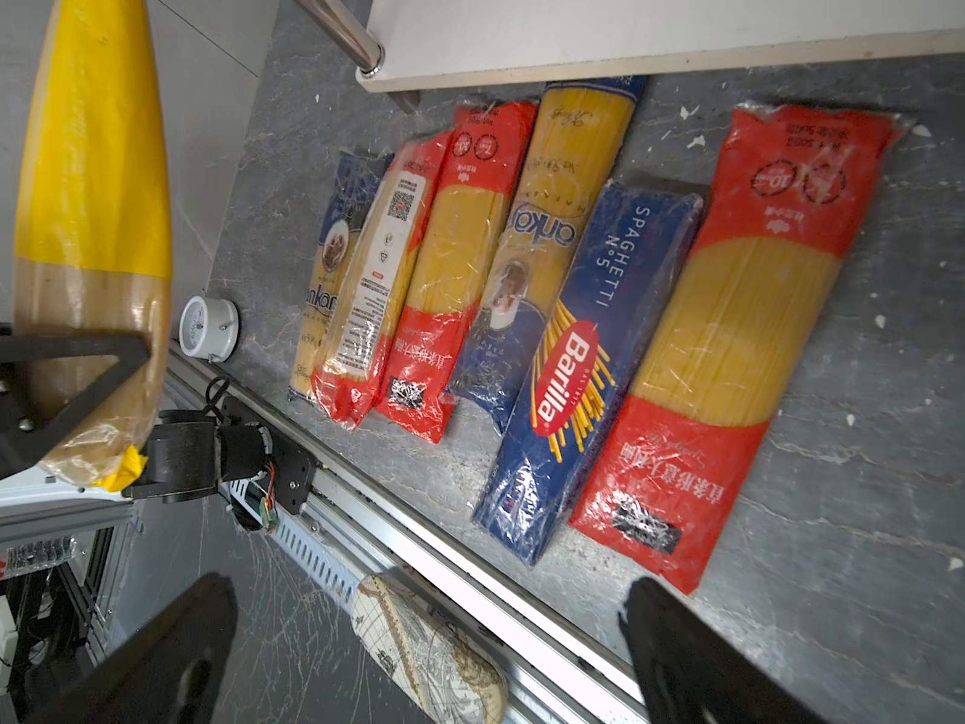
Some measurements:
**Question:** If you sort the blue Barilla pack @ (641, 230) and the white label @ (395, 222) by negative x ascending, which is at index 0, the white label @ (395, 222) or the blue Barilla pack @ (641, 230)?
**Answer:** the blue Barilla pack

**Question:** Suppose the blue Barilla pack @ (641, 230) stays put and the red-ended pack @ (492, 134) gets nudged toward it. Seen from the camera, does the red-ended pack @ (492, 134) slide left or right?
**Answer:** right

